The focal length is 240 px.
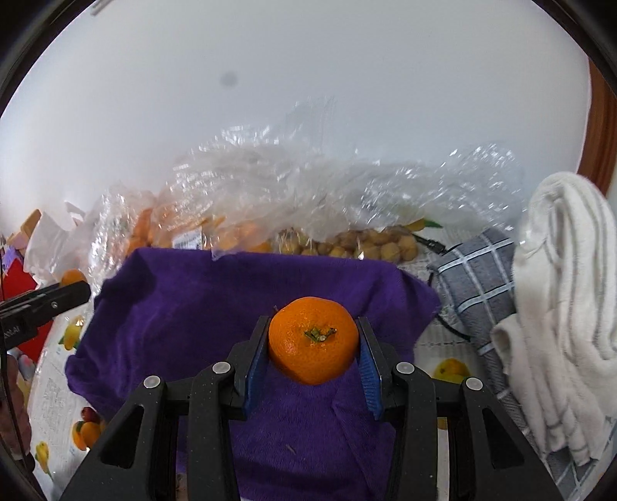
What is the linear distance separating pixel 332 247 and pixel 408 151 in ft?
0.48

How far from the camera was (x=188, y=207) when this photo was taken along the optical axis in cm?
26.4

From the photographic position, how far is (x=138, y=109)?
232 millimetres

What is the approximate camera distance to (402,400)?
0.07 metres

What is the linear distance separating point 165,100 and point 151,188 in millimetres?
161

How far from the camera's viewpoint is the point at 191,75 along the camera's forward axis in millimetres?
206

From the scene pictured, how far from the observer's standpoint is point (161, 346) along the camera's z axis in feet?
0.65

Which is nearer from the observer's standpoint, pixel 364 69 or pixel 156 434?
pixel 156 434

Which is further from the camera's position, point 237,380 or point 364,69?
point 364,69

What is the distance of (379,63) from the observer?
0.19 meters

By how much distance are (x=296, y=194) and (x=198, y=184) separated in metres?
0.14

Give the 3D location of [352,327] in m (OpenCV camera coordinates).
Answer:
(0.018, 0.030, 0.105)

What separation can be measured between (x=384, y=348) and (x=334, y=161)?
0.18 metres

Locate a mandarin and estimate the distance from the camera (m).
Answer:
(312, 339), 0.096 m

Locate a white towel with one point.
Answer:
(558,308)

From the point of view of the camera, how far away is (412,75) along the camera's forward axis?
190 millimetres

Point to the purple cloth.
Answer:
[185, 301]

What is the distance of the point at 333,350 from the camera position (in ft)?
0.31

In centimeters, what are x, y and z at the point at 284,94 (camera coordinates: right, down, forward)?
(-3.4, -20.0, 22.9)

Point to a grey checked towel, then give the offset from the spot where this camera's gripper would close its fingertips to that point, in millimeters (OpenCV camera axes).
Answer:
(474, 278), offset (147, -22, 52)

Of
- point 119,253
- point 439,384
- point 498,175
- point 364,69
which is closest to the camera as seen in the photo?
point 439,384
